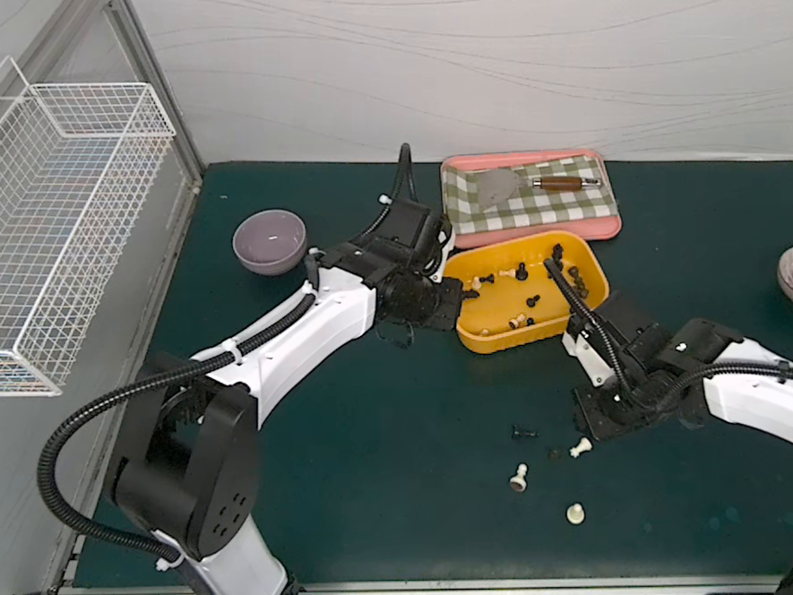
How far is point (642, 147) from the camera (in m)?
1.25
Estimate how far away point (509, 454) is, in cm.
89.7
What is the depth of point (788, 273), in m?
1.06
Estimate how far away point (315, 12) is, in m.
1.02
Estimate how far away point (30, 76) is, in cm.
77.8
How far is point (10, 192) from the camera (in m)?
0.74
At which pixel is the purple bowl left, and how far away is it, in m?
(271, 241), 1.078 m
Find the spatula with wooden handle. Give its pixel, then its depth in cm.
(494, 185), 119.2 cm
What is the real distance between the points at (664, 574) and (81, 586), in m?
0.71
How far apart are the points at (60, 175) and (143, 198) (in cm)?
12.3
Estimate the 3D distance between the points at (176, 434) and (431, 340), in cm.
33.5
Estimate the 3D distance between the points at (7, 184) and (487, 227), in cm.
66.8
